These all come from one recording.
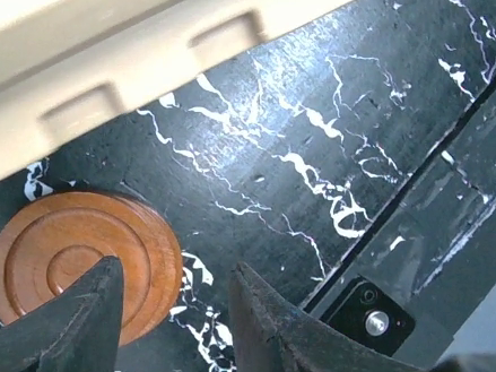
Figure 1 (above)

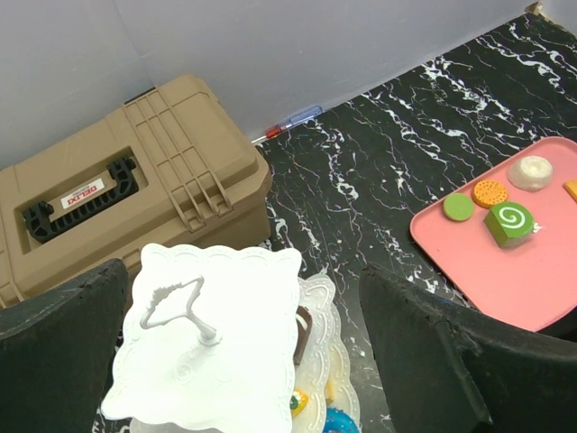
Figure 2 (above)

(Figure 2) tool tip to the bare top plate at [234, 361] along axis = 0.028 m
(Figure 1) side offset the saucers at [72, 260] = 0.066 m to the left
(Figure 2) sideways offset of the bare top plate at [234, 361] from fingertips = 0.008 m to the left
